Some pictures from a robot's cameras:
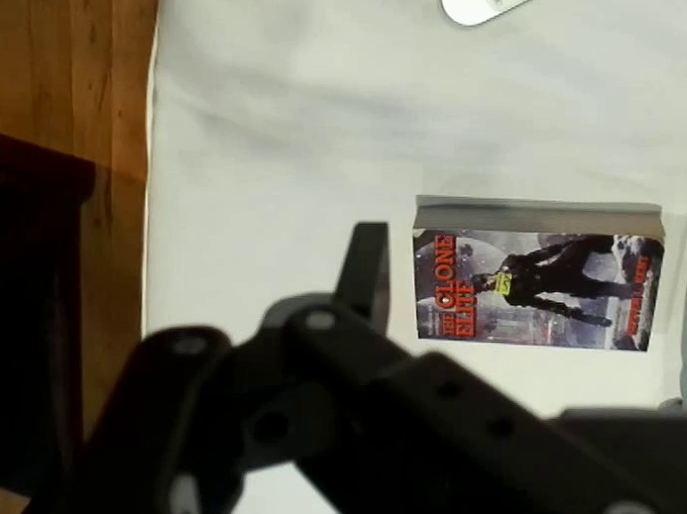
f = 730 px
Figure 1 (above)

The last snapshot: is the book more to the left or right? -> right
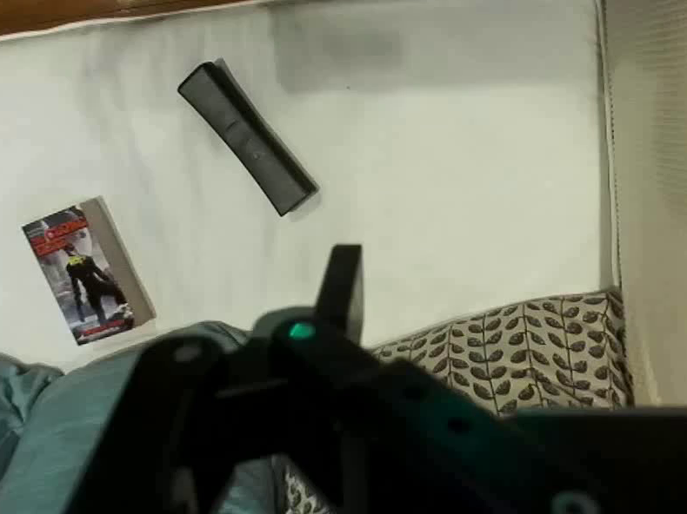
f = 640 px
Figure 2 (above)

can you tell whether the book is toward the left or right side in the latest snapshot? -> left
